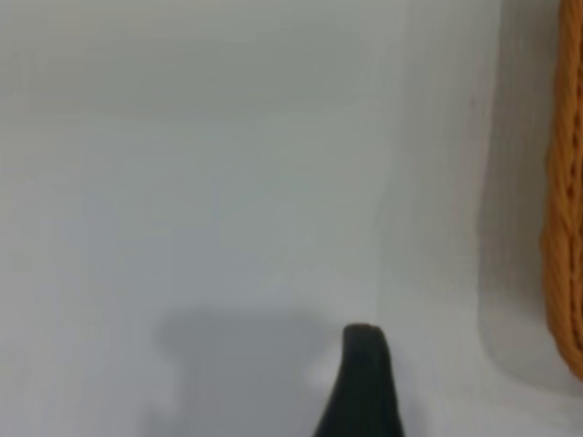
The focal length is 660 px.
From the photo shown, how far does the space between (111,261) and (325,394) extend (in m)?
0.15

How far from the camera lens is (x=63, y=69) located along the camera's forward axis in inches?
16.99

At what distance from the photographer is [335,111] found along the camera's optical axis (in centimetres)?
42.9

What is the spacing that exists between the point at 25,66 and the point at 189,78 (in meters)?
0.10

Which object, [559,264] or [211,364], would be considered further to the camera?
[211,364]

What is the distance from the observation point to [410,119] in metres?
0.43

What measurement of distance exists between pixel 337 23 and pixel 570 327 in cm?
24.4

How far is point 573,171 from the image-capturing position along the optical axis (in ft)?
1.09

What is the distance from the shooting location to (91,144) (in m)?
0.42

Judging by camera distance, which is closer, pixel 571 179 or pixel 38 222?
pixel 571 179

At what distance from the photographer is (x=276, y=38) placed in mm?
439

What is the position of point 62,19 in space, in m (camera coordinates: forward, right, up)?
(0.439, -0.149, 0.130)

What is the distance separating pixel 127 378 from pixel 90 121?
0.16 m

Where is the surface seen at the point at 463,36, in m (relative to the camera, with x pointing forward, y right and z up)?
(0.443, 0.114, 0.121)

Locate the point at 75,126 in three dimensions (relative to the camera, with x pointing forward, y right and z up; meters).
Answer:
(0.423, -0.136, 0.058)

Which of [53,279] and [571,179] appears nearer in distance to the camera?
[571,179]

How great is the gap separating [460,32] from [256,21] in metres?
0.14

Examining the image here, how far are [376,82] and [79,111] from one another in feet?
0.63

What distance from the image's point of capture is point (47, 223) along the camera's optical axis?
0.41 m

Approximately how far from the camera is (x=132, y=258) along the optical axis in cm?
40.6

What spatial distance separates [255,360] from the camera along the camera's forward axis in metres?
0.39
